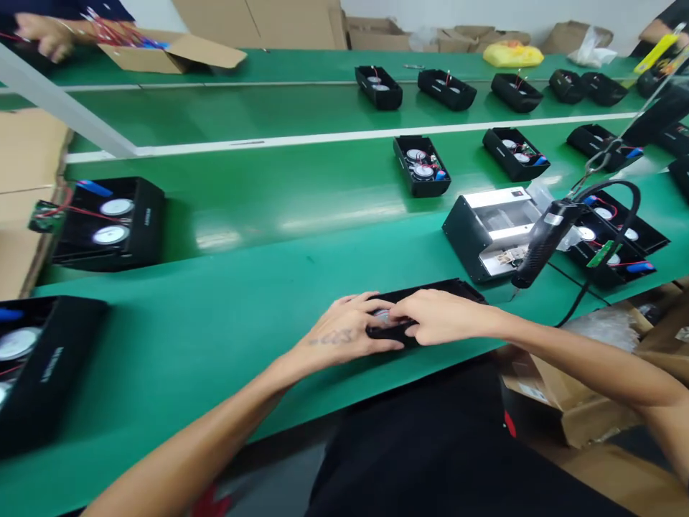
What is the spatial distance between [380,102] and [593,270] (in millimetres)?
908

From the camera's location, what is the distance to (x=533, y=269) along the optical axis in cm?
28.9

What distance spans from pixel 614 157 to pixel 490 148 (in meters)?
0.411

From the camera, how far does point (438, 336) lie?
229 millimetres

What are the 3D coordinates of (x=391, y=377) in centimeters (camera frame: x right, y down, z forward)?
(7.1, 24.5, 34.6)

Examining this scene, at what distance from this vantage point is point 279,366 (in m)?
0.272

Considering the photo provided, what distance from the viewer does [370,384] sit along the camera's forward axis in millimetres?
350

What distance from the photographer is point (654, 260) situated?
0.351m

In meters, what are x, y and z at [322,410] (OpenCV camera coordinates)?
(-0.029, 0.291, 0.355)

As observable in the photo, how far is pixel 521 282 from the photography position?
307 millimetres

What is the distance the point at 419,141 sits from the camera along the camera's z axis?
0.555m

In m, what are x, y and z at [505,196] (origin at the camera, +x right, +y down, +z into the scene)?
(0.265, -0.142, 0.321)

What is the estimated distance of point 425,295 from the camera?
267 millimetres

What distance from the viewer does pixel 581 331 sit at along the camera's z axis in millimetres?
591

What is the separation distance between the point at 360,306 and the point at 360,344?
6.7 centimetres

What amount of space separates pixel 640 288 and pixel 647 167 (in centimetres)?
63.6
